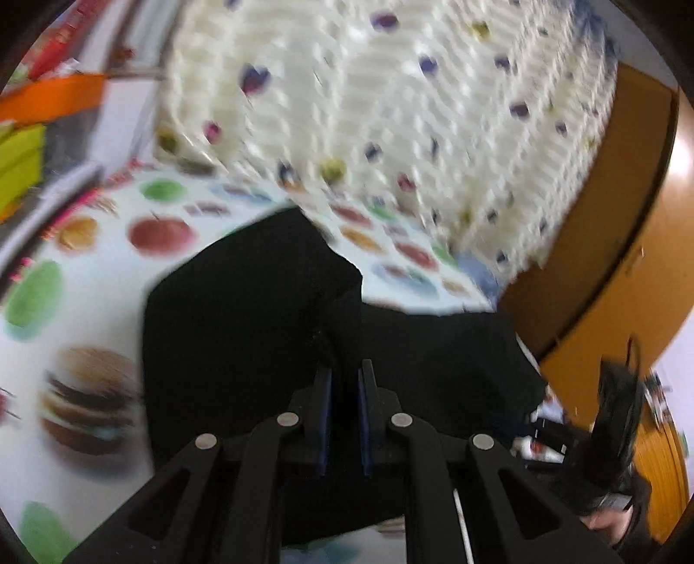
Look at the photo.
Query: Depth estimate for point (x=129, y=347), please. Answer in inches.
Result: 6.1 inches
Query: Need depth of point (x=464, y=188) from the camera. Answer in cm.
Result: 72.7 centimeters
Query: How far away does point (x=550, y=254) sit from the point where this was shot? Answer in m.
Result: 0.814 meters
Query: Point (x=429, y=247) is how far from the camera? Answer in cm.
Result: 56.8 centimeters
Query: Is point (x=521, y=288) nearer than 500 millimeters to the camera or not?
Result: nope
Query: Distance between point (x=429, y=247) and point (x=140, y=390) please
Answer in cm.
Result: 57.3 centimeters
